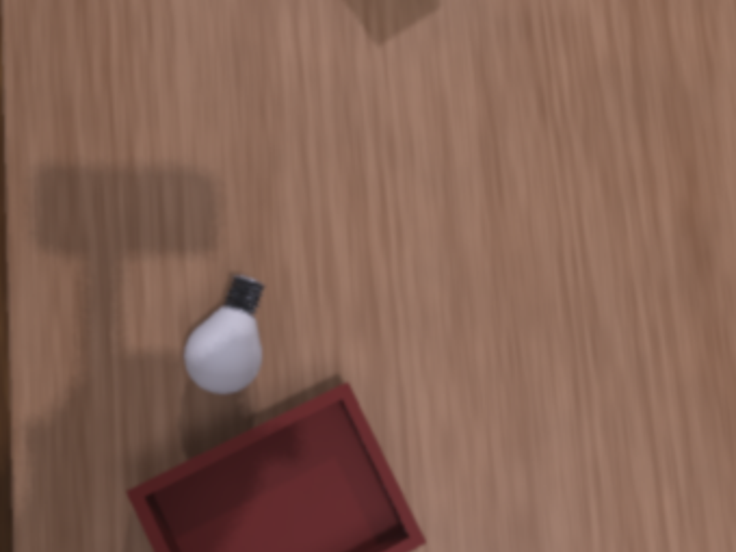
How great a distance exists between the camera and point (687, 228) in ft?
1.314

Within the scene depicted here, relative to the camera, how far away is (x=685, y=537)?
0.369 metres

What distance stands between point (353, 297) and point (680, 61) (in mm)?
234

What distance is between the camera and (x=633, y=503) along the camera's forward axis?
37.0cm

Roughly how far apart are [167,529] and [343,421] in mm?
95

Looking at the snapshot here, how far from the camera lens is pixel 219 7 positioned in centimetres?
39.9

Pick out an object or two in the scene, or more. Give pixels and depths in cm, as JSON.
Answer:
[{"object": "bulb", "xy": [228, 340], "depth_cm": 33.3}, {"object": "tray", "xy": [276, 520], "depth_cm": 35.0}]

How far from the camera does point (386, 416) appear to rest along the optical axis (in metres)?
0.367

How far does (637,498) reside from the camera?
0.370 metres

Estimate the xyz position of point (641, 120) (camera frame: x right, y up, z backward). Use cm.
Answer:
(15.5, 8.7, -41.0)

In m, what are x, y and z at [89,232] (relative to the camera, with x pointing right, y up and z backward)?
(-0.136, 0.021, -0.371)

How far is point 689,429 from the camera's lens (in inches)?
14.94

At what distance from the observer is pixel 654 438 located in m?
0.377
